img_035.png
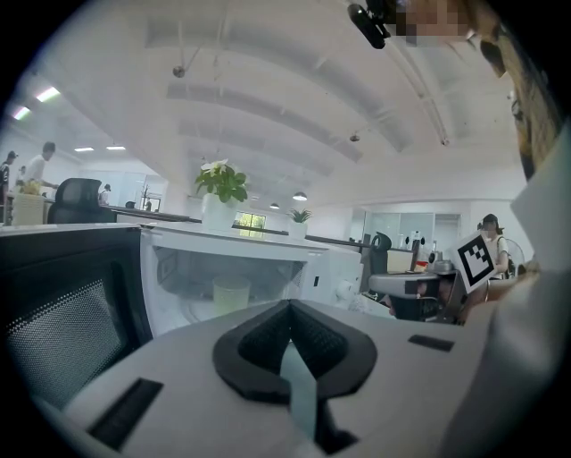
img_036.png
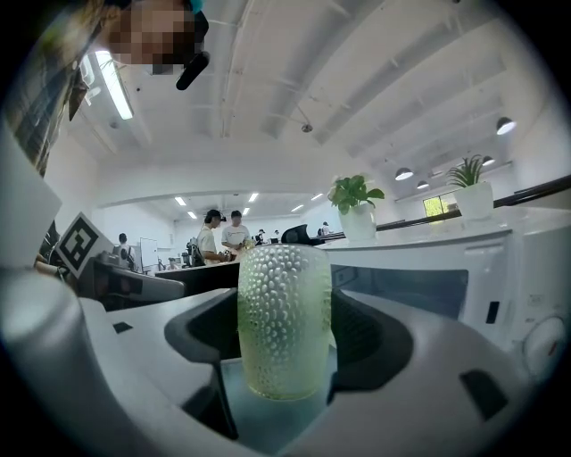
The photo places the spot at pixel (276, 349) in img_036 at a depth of 2.4 inches.
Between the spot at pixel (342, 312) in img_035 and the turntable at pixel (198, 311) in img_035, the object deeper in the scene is the turntable at pixel (198, 311) in img_035.
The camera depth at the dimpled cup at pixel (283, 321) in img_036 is 2.6 inches.
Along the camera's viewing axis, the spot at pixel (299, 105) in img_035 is 88.5 inches out.
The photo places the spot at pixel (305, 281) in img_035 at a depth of 10.6 inches.
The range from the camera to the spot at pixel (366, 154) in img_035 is 121.8 inches.
